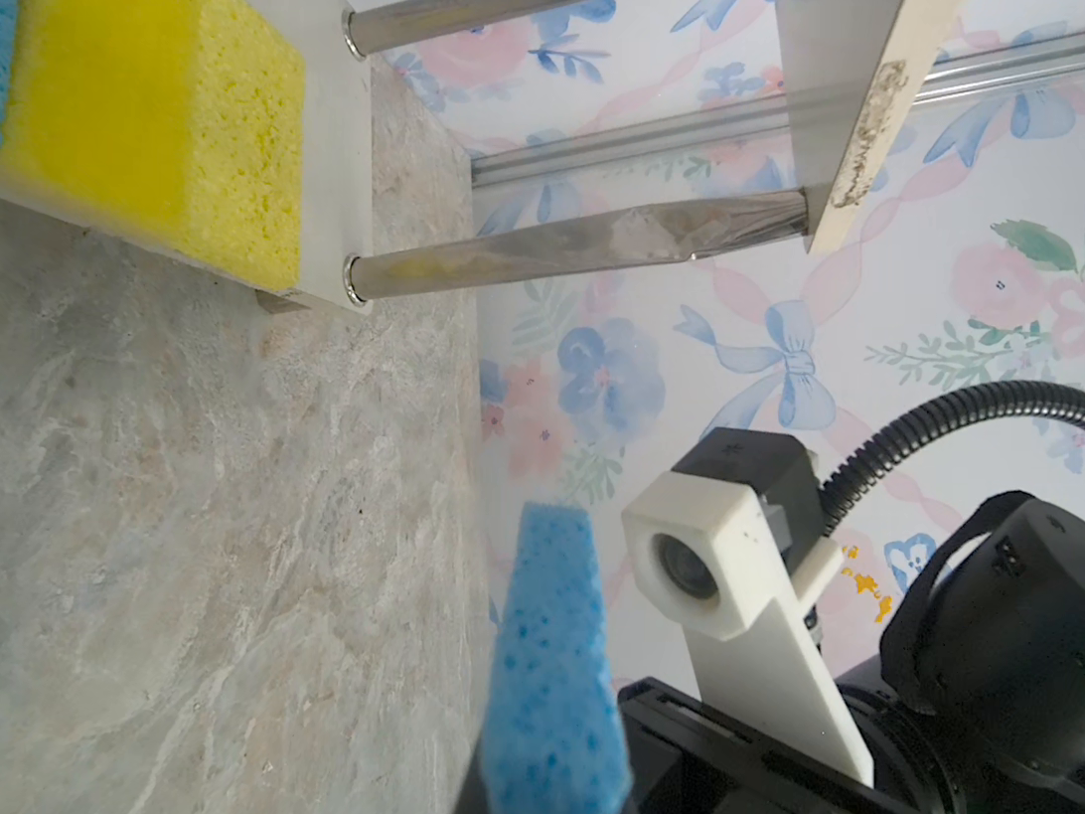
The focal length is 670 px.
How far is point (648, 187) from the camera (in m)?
0.864
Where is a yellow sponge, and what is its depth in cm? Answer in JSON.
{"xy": [153, 119], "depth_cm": 25.5}
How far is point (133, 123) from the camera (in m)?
0.246
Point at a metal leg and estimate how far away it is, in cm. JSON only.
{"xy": [677, 231], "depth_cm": 36.5}
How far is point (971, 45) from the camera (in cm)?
73.3
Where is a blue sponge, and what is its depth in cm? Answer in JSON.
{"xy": [557, 773], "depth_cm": 6.8}
